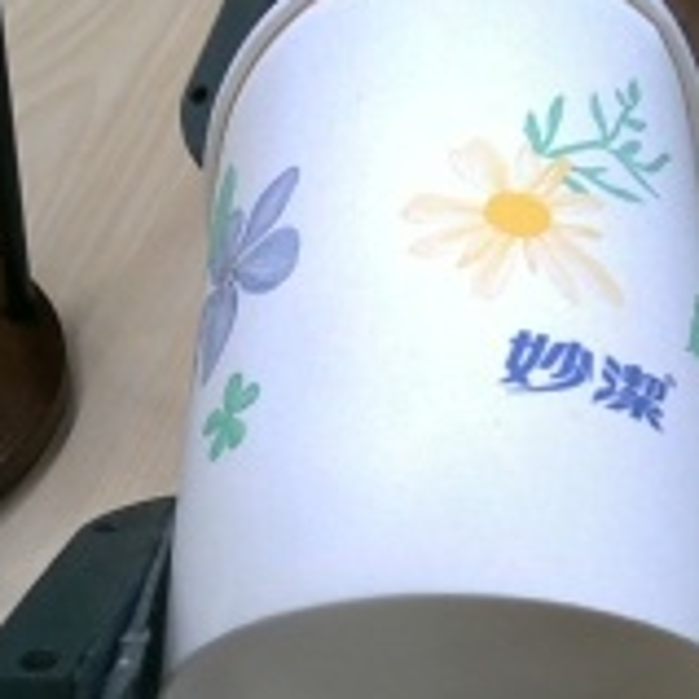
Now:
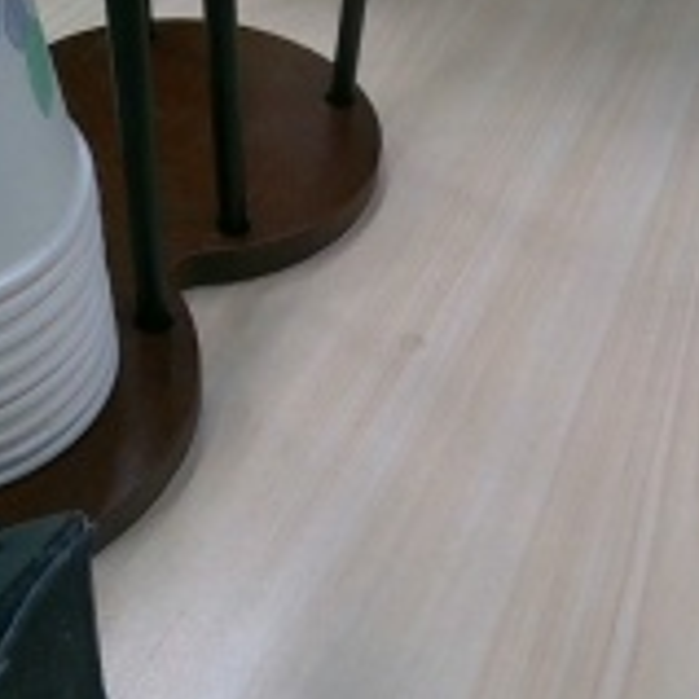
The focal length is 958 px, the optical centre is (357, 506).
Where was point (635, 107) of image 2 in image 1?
hidden
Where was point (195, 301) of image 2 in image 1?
out of view
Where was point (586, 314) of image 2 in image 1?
hidden
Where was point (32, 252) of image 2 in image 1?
out of view
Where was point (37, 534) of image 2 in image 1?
on the gripper
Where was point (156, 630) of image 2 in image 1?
out of view
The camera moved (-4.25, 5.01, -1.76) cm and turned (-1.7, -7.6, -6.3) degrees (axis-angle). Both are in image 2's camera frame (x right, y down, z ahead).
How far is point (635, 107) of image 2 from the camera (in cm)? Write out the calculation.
Same point in image 1: hidden, so can't triangulate
Estimated depth ≈ 30.1 cm
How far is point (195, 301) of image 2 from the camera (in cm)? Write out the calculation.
Same point in image 1: out of view, so can't triangulate
Estimated depth ≈ 23.2 cm
